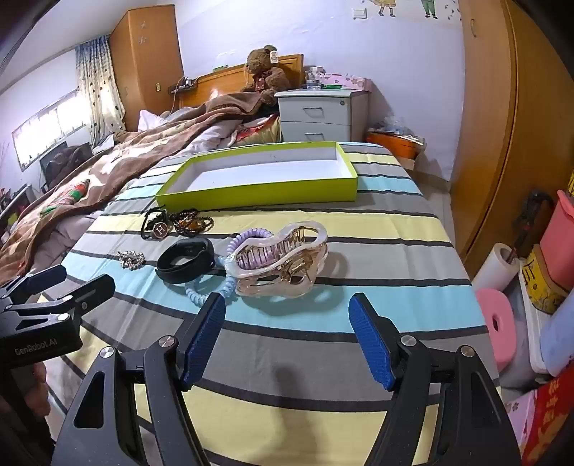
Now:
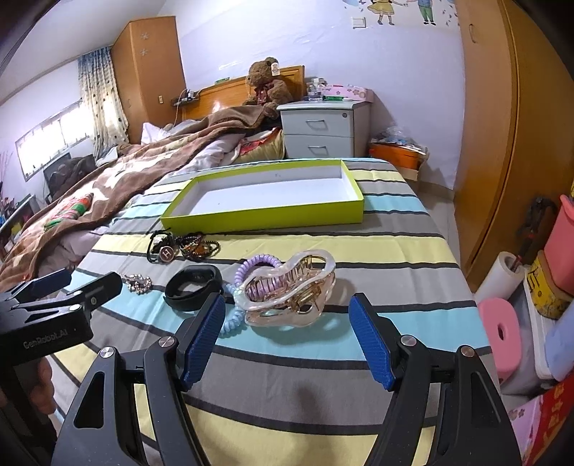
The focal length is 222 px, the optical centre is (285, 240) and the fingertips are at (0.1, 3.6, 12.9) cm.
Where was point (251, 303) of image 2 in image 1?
[242, 270]
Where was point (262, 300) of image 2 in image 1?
[253, 269]
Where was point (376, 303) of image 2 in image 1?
[370, 276]
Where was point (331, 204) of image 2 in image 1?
[325, 180]
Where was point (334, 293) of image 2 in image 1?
[327, 266]
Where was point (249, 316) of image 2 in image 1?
[240, 286]
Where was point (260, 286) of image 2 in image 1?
[251, 257]
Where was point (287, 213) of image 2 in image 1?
[281, 189]
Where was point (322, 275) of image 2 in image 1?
[314, 244]
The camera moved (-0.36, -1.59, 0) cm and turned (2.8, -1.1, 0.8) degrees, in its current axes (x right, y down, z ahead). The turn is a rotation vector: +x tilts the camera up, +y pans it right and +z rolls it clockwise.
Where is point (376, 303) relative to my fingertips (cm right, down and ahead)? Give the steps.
In image 1: (370, 276)
Lens distortion: too large to triangulate
Depth by eye ≈ 17.7 cm
Right of the camera ≈ 8.0 cm
Down from the camera ≈ 5.5 cm
Offset = (right, down, depth) − fingertips = (8.0, 5.5, 17.7) − (0.1, 3.6, 12.9) = (7.9, 1.9, 4.8) cm
Is that point where the fingertips would close? no
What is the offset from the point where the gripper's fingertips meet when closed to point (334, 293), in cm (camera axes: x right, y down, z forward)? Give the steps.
In image 1: (327, 266)
Lens distortion: too large to triangulate
Depth by eye ≈ 19.3 cm
Right of the camera ≈ 4.5 cm
Down from the camera ≈ 4.8 cm
Offset = (right, down, depth) − fingertips = (4.5, 4.8, 19.3) − (0.1, 3.6, 12.9) = (4.4, 1.2, 6.4) cm
Is that point where the fingertips would close? no
